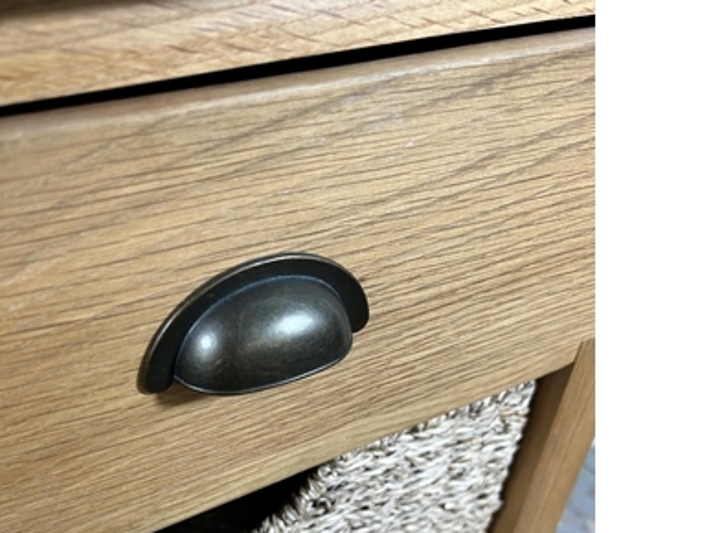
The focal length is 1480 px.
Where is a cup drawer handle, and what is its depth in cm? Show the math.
Location: (258, 328)
Edge pixels: (140, 370), (362, 291)
Apparent size = sqrt((362 - 140)**2 + (370 - 291)**2) = 236 px
True size ~ 8.3 cm
Depth = focal length * true size / apparent size = 1480 * 8.3 / 236 = 52.1 cm
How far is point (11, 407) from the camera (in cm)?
49.2
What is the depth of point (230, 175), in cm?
48.4
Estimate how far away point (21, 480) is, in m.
0.516
